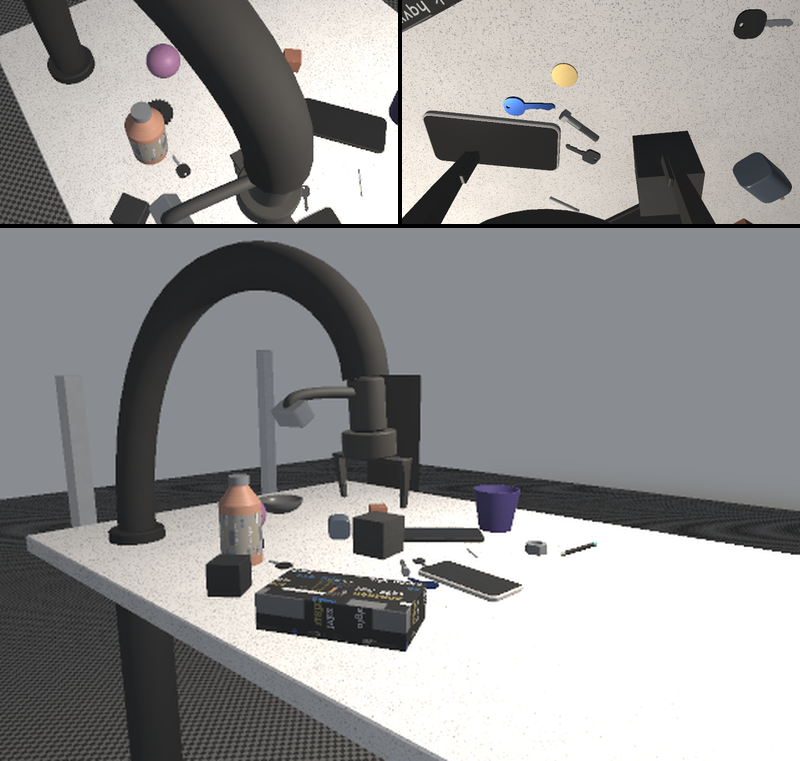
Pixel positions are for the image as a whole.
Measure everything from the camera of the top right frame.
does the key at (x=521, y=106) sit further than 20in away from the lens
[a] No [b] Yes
a
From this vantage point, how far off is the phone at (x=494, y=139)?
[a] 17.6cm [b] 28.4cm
b
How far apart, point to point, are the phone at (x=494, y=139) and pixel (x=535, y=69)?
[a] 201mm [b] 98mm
b
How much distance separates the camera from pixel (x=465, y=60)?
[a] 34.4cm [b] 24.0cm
b
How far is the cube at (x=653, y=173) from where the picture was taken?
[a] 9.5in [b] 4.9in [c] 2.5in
a
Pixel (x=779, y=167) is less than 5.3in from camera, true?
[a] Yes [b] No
b
